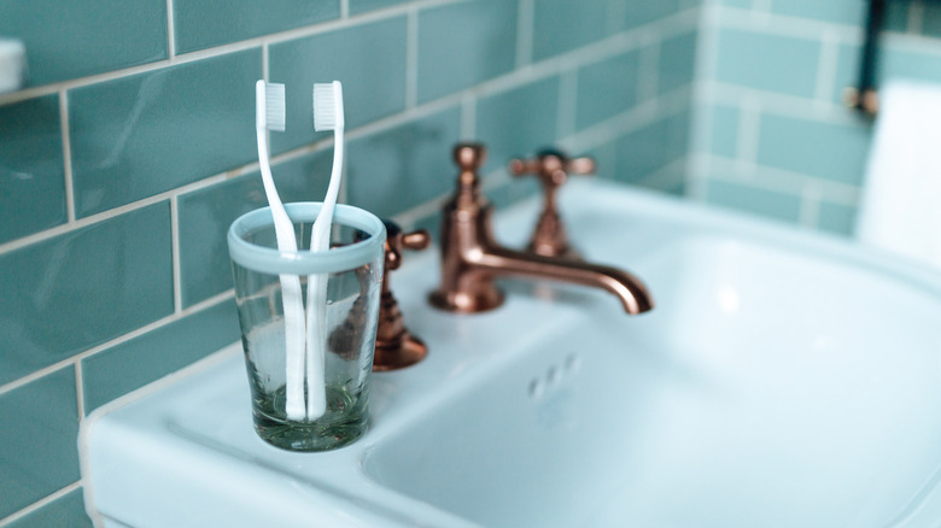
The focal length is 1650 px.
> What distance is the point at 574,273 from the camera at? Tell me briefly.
About 1.058 metres from the camera.
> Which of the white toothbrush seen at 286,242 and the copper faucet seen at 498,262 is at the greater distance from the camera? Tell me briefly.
The copper faucet lies farther out.
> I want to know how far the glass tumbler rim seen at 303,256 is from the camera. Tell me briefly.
The glass tumbler rim seen at 303,256 sits about 0.840 metres away.
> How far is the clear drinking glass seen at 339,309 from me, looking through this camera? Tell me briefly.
Around 0.869 metres.
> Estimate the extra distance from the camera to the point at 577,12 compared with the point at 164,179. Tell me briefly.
0.351 metres behind.
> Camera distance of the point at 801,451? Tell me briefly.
The camera is 1.093 metres from the point at 801,451.
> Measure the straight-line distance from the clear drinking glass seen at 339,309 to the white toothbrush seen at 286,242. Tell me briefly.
Estimated: 0.045 metres.
